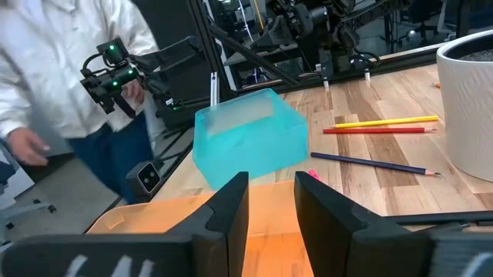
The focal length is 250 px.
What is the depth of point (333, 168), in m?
0.373
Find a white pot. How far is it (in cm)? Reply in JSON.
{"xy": [466, 76], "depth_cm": 23.4}
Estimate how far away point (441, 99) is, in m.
0.461
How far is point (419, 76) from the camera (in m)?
0.579
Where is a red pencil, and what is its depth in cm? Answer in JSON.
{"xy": [363, 130], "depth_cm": 43.4}
